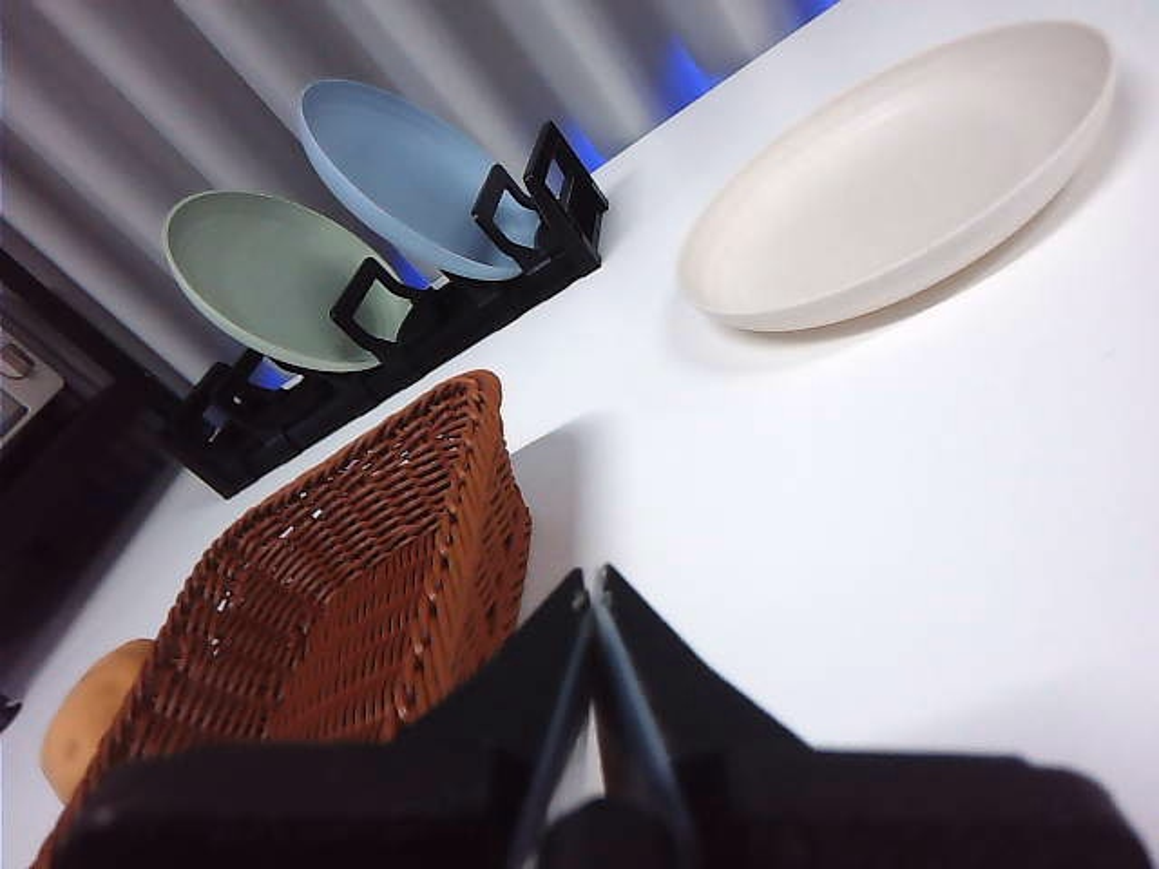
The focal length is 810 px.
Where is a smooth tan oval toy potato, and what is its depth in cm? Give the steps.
Location: (86, 714)
Opposite edges: (49, 781), (125, 643)
Size in the image = sqrt((125 - 49)^2 + (781 - 643)^2) = 158 px
Physical size ≈ 7.6 cm
Distance from the camera = focal length * physical size / size in the image = 810 * 7.6 / 158 = 39.0 cm
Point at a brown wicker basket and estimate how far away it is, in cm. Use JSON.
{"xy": [364, 589], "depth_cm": 41.5}
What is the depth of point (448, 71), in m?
0.732
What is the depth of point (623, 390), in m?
0.424
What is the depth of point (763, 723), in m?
0.084
